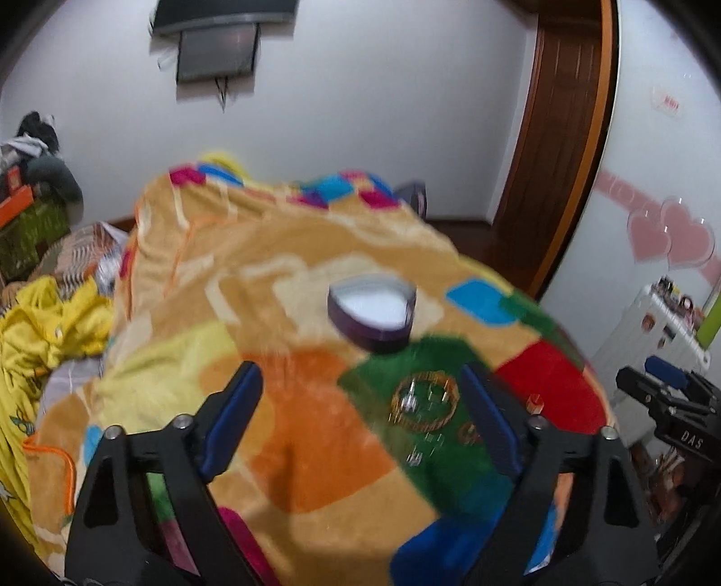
1. What does the purple heart-shaped box at [371, 313] measure across?
[A] 4 inches [B] 8 inches [C] 11 inches [D] 5 inches
A
2. Can you tell how far the purple heart-shaped box at [371, 313] is from the camera?
[A] 11 inches [B] 34 inches [C] 7 inches [D] 20 inches
A
